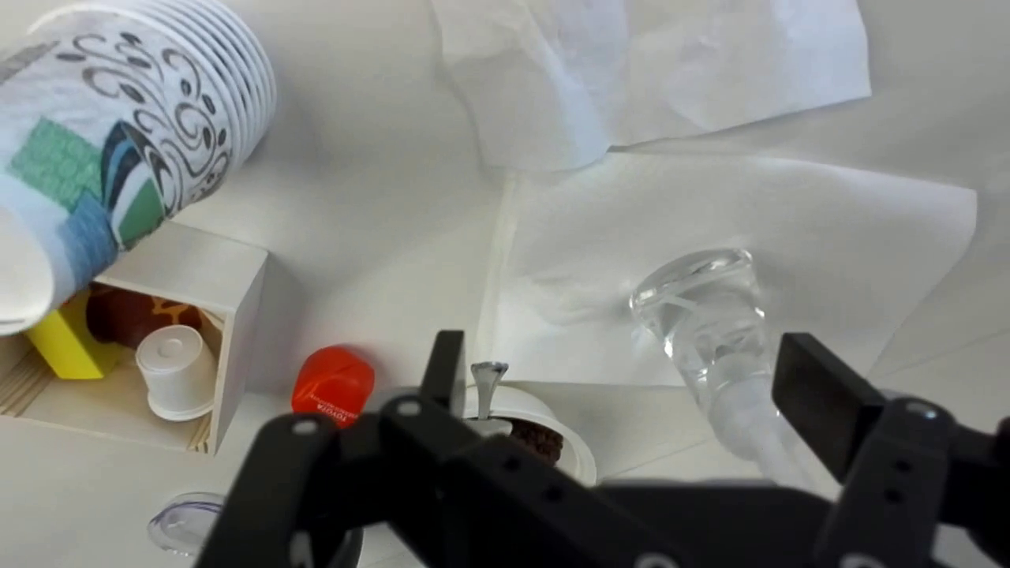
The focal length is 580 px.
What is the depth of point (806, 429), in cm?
14.3
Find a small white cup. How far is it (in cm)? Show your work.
Location: (175, 371)
Edges: (165, 326), (192, 418)
Size in the image = sqrt((192 - 165)**2 + (418 - 326)**2) = 96 px
Real size ~ 6.2 cm
Depth = focal length * real size / size in the image = 580 * 6.2 / 96 = 37.5 cm
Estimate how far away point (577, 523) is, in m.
0.08
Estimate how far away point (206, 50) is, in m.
0.25
